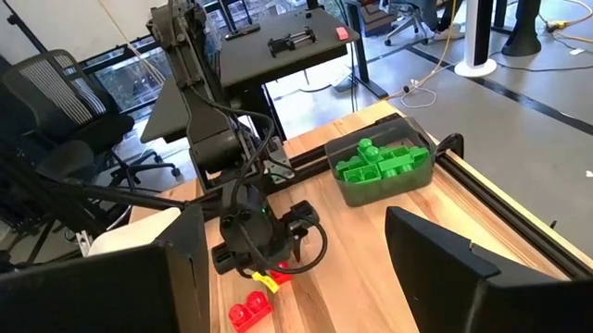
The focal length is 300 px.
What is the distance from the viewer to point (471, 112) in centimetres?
202.9

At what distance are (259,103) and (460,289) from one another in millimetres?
990

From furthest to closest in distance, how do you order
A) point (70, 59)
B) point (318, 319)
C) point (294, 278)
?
point (70, 59) > point (294, 278) > point (318, 319)

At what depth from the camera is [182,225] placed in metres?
0.080

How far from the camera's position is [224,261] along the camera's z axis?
0.465 m

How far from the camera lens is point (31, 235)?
2427mm

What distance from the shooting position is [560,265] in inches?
16.29

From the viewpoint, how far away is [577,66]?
81.84 inches

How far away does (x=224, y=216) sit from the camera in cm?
35.8

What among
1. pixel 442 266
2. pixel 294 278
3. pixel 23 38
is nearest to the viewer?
pixel 442 266

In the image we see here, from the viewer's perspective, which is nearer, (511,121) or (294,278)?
(294,278)

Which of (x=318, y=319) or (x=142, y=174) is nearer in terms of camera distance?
(x=318, y=319)

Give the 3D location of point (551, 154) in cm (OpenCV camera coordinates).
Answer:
(133.0, -6.2, 159.2)

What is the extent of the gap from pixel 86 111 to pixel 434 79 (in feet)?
9.090

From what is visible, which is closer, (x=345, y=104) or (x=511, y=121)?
(x=511, y=121)

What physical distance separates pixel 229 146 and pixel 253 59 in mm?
725

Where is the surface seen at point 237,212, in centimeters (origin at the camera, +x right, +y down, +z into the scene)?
(-7.6, 5.4, 35.6)

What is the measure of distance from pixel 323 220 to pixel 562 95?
7.046 feet

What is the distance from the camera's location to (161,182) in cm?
239.0

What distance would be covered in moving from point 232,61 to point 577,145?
180.5 centimetres

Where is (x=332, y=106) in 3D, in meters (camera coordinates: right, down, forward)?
(0.254, -0.509, 2.566)

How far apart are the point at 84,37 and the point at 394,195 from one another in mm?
3104

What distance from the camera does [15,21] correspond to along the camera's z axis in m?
2.398
